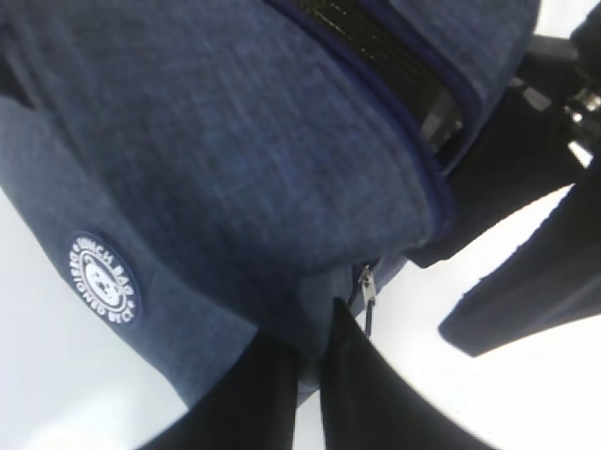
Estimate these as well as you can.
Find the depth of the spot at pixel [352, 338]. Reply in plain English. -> About 0.095 metres.
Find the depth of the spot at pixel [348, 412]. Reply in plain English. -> About 0.071 metres.
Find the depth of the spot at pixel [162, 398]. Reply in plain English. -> About 0.227 metres.
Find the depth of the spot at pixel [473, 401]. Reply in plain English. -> About 0.233 metres.
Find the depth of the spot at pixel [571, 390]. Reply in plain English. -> About 0.242 metres.
